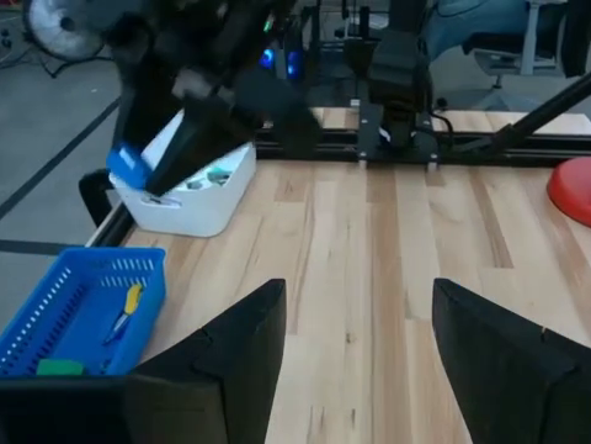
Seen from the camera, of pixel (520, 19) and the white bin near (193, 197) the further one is pixel (520, 19).
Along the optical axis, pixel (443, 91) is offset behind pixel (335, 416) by 2.053 metres.
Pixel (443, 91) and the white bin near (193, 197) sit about 2.305 metres from each other.
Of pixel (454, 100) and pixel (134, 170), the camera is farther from pixel (454, 100).
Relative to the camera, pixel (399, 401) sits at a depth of 0.346 metres.
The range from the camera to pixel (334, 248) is 0.494 metres.
